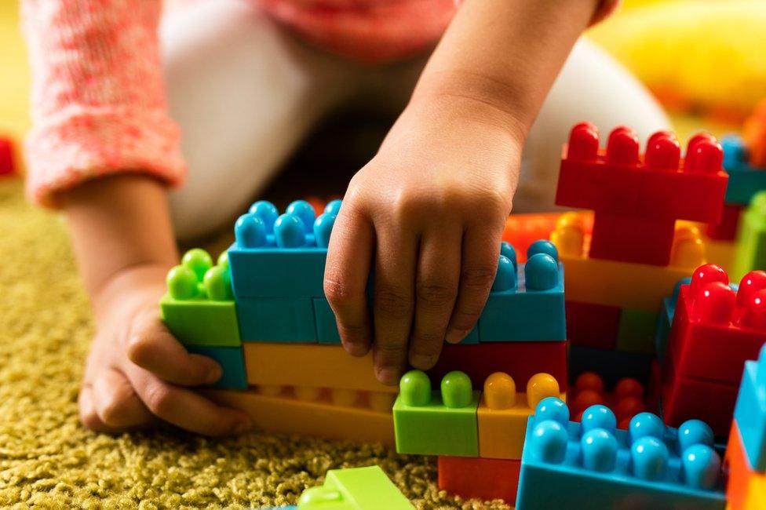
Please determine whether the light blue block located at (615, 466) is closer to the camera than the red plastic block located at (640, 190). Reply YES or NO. YES
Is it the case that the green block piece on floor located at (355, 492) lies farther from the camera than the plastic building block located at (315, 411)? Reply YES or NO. NO
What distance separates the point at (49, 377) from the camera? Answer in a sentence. The estimated depth of the point at (49, 377) from the camera is 19 inches.
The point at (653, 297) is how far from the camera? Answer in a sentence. The range from the camera to the point at (653, 297) is 17 inches.
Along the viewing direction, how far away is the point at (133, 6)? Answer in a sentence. Along the camera's viewing axis, the point at (133, 6) is 22 inches out.
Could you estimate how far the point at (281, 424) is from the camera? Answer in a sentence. The camera depth at the point at (281, 424) is 17 inches.
